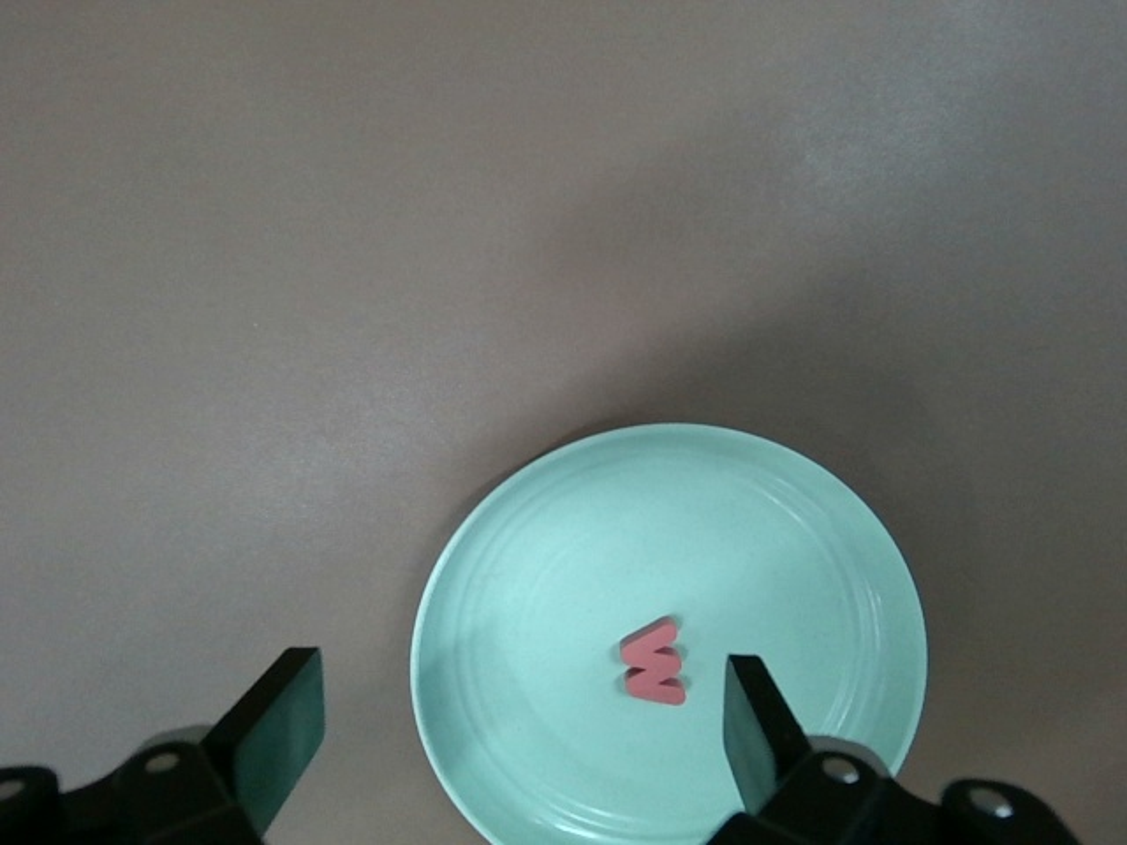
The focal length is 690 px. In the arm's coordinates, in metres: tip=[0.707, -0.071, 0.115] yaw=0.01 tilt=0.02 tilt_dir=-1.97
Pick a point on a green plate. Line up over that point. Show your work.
Green plate: pixel (529, 581)
Where the gripper would land: (545, 554)
Offset right in the picture ≈ -0.007 m
Offset up in the picture ≈ -0.012 m
Picture right, in the arm's axes = (cos(yaw), sin(yaw)) = (cos(0.01), sin(0.01)) = (1.000, 0.010)
Picture up, in the arm's axes = (-sin(yaw), cos(yaw)) = (-0.010, 1.000)
Move = offset right × picture right + offset up × picture up = -0.007 × (1.000, 0.010) + (-0.012) × (-0.010, 1.000) = (-0.007, -0.012) m
New position = tip + move = (0.707, -0.071) + (-0.007, -0.012) = (0.700, -0.083) m
Length of the move = √((-0.007)² + (-0.012)²) = 0.014 m
Lined up already (within 0.02 m)? 0.014 < 0.02, so yes
